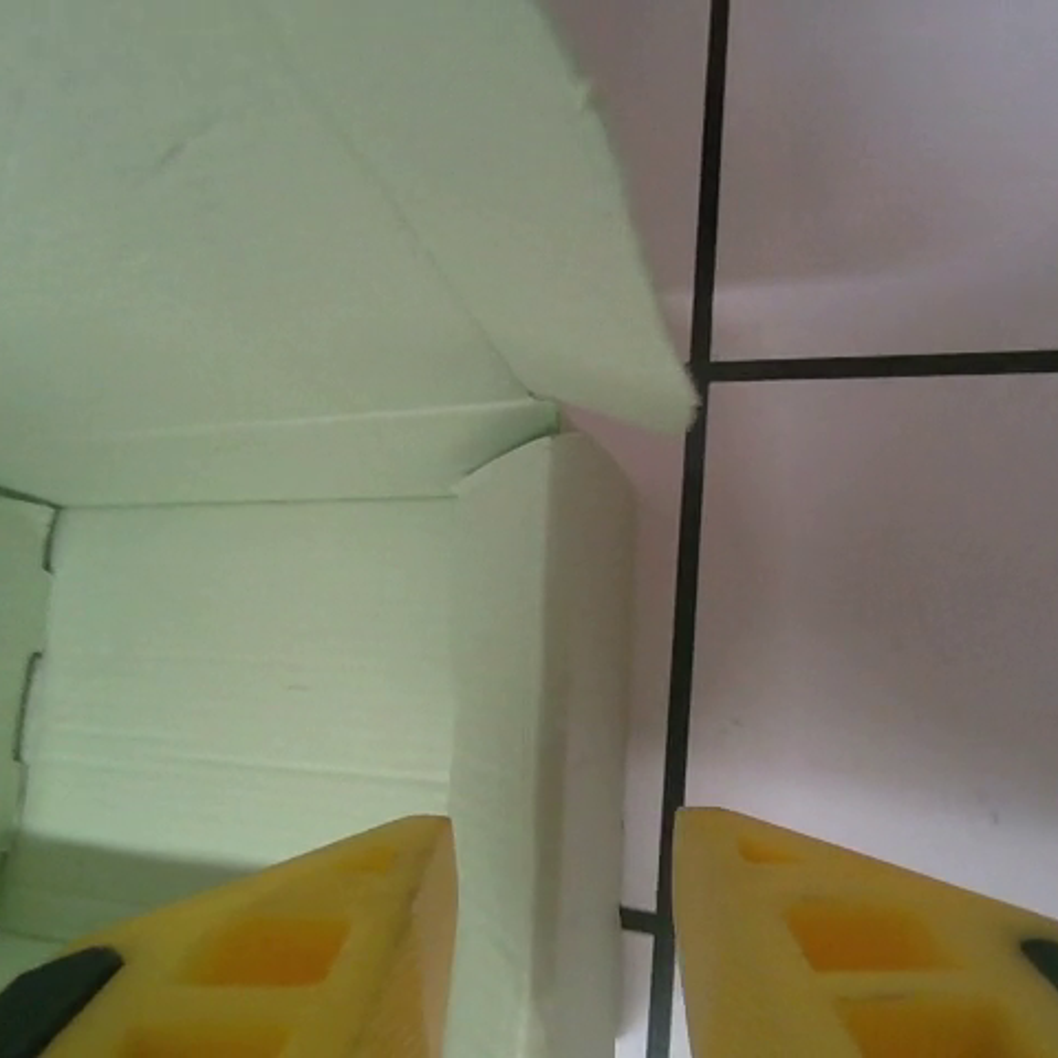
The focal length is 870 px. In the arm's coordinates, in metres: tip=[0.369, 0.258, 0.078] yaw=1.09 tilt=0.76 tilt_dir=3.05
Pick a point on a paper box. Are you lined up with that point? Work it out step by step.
Paper box: pixel (351, 358)
Spot straight below the gripper: (688, 809)
Offset right in the image ≈ -0.029 m
Offset up in the image ≈ 0.063 m
Image right, in the arm's axes = (cos(yaw), sin(yaw)) = (cos(1.09), sin(1.09)) = (0.462, 0.887)
Image up, in the arm's axes = (-sin(yaw), cos(yaw)) = (-0.887, 0.462)
Move = offset right × image right + offset up × image up = -0.029 × (0.462, 0.887) + 0.063 × (-0.887, 0.462) = (-0.069, 0.003) m
Goal = tip + move = (0.369, 0.258) + (-0.069, 0.003) = (0.300, 0.261) m
Length of the move = √((-0.069)² + 0.003²) = 0.069 m
Lined up (within 0.02 m)? 0.069 ≥ 0.02, so no
